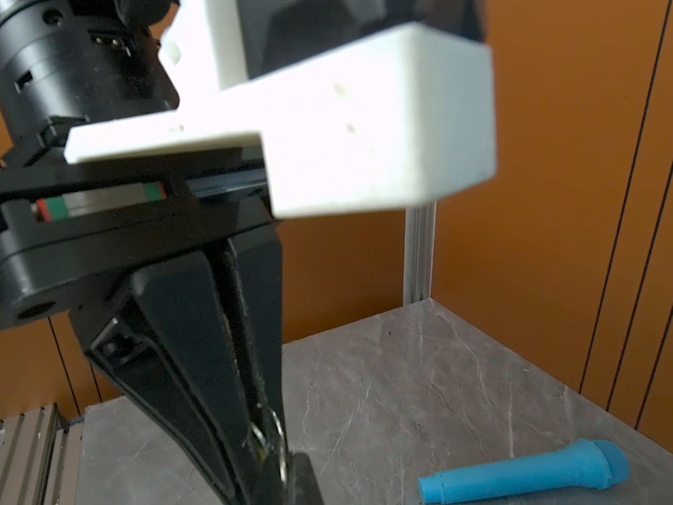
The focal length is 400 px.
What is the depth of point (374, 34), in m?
0.047
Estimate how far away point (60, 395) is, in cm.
65.8
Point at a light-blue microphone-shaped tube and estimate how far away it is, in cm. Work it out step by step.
Location: (590, 463)
Opposite edges: (419, 480), (627, 461)
Apparent size = sqrt((627 - 419)**2 + (480 - 461)**2) = 209 px
Actual size ~ 23.1 cm
Distance = focal length * actual size / apparent size = 400 * 23.1 / 209 = 44.2 cm
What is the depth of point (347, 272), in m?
0.801
